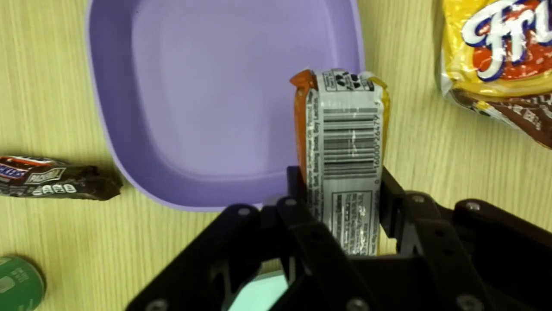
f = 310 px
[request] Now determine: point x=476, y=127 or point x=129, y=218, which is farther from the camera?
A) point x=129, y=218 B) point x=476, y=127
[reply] A
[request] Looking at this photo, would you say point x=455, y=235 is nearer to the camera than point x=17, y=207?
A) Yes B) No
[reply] A
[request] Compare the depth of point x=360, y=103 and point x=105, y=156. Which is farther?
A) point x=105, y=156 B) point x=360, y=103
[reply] A
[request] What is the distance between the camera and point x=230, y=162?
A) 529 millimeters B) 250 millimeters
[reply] B
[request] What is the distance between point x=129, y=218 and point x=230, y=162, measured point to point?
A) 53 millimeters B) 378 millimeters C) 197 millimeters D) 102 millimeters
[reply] D
